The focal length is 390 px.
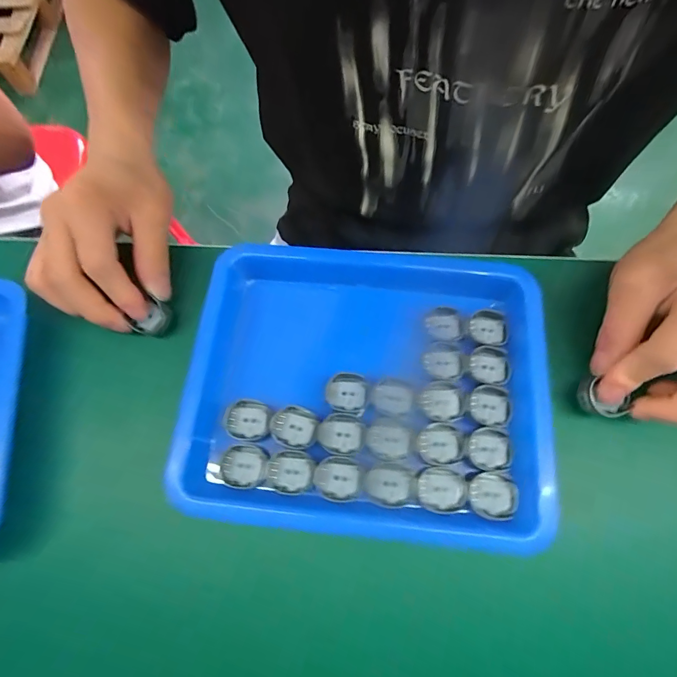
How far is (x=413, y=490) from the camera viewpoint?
0.228 meters

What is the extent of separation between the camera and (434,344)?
0.859 ft

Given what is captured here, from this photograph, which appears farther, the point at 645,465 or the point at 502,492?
the point at 645,465

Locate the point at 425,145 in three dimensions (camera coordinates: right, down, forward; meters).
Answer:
(0.068, -0.151, 0.303)

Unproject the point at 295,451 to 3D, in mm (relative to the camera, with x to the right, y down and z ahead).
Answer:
(-26, 69, 238)

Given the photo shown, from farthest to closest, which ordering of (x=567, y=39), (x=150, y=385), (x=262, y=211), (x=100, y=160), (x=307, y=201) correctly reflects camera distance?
(x=262, y=211) > (x=307, y=201) > (x=150, y=385) > (x=100, y=160) > (x=567, y=39)

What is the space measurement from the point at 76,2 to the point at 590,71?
39.5 cm

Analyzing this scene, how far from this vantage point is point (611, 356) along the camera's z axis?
234 mm

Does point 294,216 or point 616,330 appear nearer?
point 616,330

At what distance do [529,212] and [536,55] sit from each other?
162 mm

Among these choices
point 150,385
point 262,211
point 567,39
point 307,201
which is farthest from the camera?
point 262,211

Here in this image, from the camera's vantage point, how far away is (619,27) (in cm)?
20.3

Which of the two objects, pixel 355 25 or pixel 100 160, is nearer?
pixel 355 25

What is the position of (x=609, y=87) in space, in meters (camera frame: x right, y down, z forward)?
(0.160, -0.148, 0.229)

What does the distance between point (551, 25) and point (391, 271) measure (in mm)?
161

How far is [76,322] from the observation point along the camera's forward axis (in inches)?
10.97

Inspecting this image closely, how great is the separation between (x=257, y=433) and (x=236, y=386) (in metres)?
0.033

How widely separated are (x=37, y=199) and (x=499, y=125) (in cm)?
60.3

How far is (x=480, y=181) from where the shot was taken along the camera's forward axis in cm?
31.3

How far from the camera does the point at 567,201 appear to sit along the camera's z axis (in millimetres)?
355

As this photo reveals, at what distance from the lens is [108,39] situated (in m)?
0.314

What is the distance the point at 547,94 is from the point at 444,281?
0.129m

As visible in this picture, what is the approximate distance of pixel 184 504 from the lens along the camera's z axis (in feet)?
0.716
